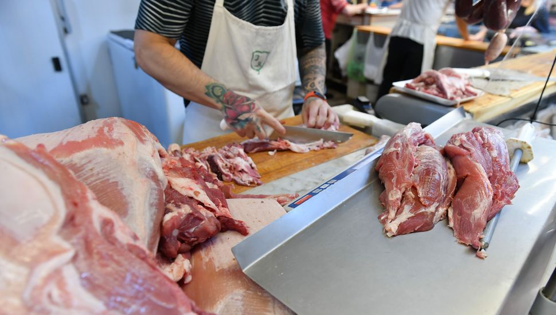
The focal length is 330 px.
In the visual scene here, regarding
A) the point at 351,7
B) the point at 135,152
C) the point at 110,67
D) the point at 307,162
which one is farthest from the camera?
the point at 351,7

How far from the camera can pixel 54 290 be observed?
73 centimetres

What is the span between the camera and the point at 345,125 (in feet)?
9.67

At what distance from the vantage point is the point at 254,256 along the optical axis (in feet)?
4.20

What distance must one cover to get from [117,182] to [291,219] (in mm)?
698

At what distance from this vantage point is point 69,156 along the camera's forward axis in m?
1.10

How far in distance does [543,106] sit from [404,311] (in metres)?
3.44

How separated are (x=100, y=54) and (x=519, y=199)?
5948 mm

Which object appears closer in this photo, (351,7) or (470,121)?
(470,121)

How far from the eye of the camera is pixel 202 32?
2.56m

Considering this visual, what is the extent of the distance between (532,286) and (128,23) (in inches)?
244

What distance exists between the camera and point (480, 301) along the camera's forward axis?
3.76ft

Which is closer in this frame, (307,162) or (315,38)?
(307,162)

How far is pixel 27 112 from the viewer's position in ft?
15.7

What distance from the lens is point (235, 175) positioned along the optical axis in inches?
82.1

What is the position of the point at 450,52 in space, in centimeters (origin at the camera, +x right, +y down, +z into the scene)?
(314, -191, 609)

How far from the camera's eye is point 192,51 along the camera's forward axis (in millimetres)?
2703

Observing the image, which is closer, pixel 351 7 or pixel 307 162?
pixel 307 162

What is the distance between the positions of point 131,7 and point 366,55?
483 cm

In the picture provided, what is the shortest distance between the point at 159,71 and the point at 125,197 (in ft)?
4.69

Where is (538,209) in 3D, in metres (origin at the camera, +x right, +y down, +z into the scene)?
(1.26, 0.25, 1.62)

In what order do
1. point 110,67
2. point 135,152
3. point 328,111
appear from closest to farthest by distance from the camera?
point 135,152
point 328,111
point 110,67

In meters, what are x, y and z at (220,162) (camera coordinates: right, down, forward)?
(-0.36, 0.03, 2.13)
